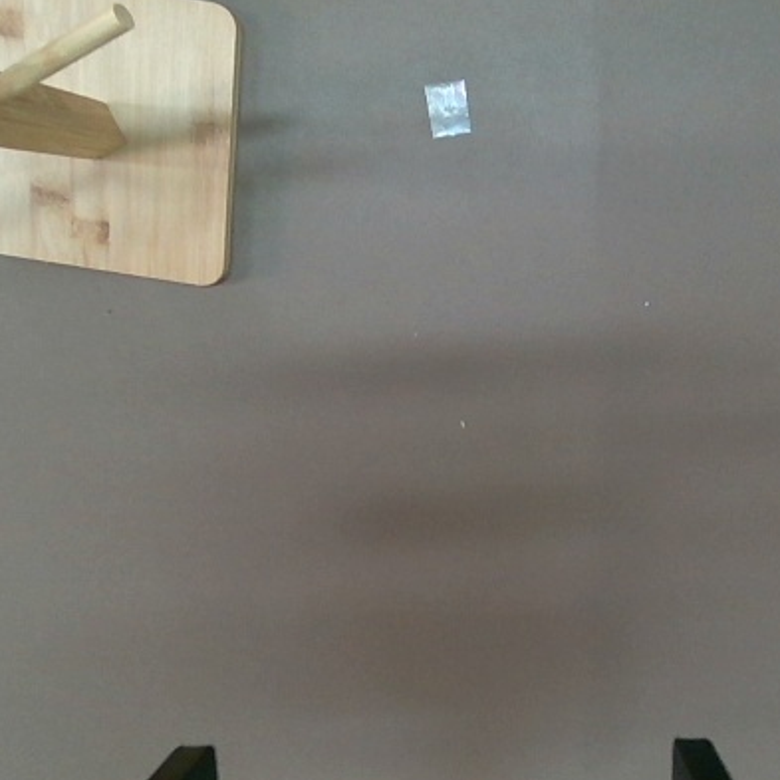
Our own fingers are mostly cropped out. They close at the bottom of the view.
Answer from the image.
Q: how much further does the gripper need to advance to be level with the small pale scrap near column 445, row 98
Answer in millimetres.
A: 320
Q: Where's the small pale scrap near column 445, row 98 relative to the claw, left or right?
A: left
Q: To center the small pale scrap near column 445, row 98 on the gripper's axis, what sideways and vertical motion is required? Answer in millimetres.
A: left 22 and up 258
